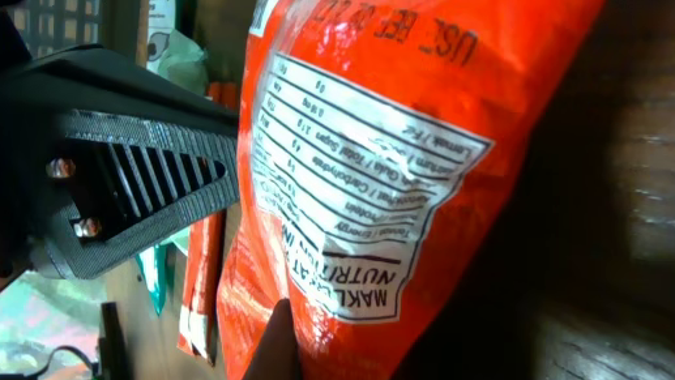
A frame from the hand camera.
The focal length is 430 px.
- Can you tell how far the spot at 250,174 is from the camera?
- 9.5 centimeters
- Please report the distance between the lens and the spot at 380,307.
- 6.8 centimeters
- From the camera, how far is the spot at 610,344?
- 6.7 centimeters
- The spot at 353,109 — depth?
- 6.6 centimeters
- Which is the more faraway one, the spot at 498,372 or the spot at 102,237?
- The spot at 102,237
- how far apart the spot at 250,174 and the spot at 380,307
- 4.4 centimeters
